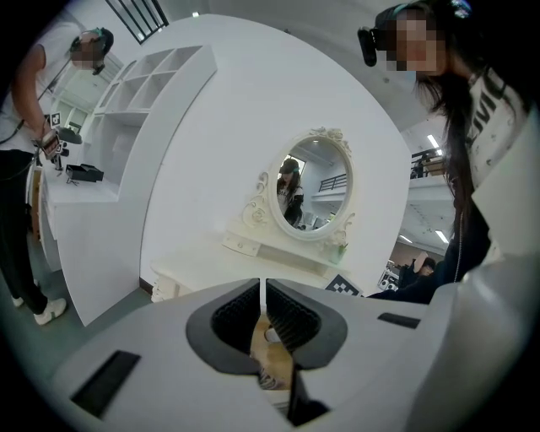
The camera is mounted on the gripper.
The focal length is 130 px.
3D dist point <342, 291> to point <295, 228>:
0.519 meters
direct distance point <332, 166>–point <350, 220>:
0.350 meters
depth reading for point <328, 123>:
0.653 meters
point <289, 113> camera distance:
0.644 meters
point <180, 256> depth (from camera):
0.348 meters
